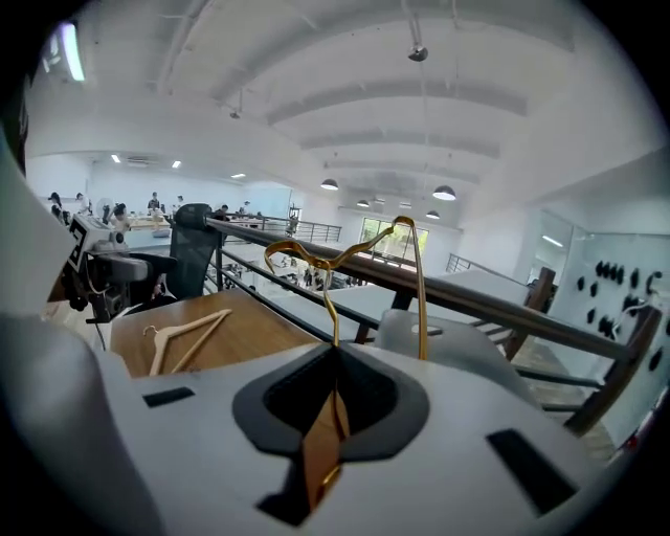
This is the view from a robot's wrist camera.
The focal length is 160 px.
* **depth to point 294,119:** 3.12 m
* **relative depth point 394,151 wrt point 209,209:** 2.80 m
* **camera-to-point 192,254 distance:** 0.83 m
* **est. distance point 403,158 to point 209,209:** 4.96 m
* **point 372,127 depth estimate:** 3.06 m
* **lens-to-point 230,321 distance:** 0.52 m
